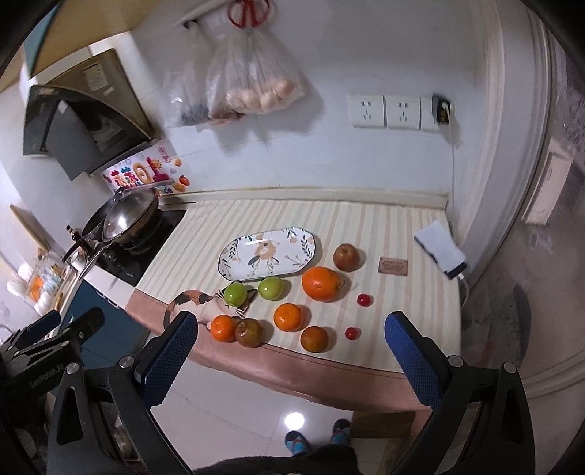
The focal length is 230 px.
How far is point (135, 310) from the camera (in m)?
0.61
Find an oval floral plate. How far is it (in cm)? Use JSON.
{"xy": [269, 252], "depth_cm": 62.6}
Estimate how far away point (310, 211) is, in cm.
70.7
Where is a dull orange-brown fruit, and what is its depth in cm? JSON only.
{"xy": [313, 339], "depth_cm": 40.0}
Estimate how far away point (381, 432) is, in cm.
63.0
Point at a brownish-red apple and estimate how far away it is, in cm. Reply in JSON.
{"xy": [346, 257], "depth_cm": 49.7}
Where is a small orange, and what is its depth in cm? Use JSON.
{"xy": [222, 328], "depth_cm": 46.2}
